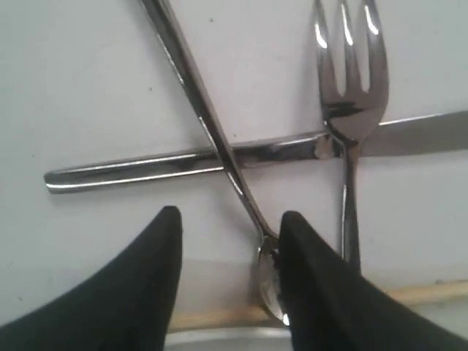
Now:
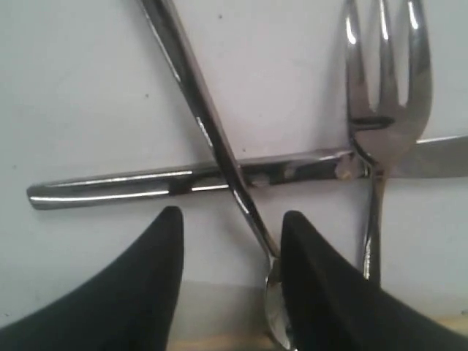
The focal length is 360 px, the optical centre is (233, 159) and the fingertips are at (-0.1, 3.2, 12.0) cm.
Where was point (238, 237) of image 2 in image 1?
[234, 215]
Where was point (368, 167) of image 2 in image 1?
[342, 148]
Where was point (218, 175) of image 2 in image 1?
[214, 158]
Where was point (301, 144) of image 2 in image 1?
[284, 127]
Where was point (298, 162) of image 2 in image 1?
[282, 145]
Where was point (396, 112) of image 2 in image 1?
[361, 97]
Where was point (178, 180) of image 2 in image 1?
[179, 164]
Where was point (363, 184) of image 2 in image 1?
[338, 163]
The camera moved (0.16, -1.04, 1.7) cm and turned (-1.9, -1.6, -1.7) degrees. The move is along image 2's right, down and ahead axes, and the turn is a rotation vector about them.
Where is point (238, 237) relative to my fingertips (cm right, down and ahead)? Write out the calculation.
Match in image 1: (234, 215)
Lens distortion: small
Without the rotation = (234, 215) rotated by (1.9, 1.6, 1.7) degrees = (243, 203)
Shift in y = 203 - 237 = -34 px
Pixels from centre = 203 - 159 = 44 px
Depth = (focal length × move down - pixels from centre × move ahead) / shift = (360 × (-1.04) - 44 × 1.7) / (-34) = (-374.4 - 74.8) / (-34) = -449.2 / (-34) = 13.2 cm
Right of the camera = (x - centre x) × depth / focal length = (238 - 233) × 13.2 / 360 = 0.2 cm
Down from the camera = (y - centre y) × depth / focal length = (237 - 159) × 13.2 / 360 = 2.9 cm
From the fingertips = (right, down, depth) - fingertips = (0.2, 2.9, 13.2) - (-0.1, 3.2, 12.0) = (0.3, -0.3, 1.2) cm
Would closing now pinch that exact spot? maybe
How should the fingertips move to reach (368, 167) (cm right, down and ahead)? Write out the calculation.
Match in image 1: (342, 148)
Lens distortion: small
Without the rotation = (342, 148) rotated by (1.9, 1.6, 1.7) degrees = (354, 139)
Shift in y = 139 - 167 = -28 px
Pixels from centre = 139 - 159 = -20 px
Depth = (focal length × move down - pixels from centre × move ahead) / shift = (360 × (-1.04) - (-20) × 1.7) / (-28) = (-374.4 - (-34)) / (-28) = -340.4 / (-28) = 12.2 cm
Right of the camera = (x - centre x) × depth / focal length = (368 - 233) × 12.2 / 360 = 4.6 cm
Down from the camera = (y - centre y) × depth / focal length = (167 - 159) × 12.2 / 360 = 0.3 cm
From the fingertips = (right, down, depth) - fingertips = (4.6, 0.3, 12.2) - (-0.1, 3.2, 12.0) = (4.7, -2.9, 0.2) cm
Would closing now pinch that exact spot? no
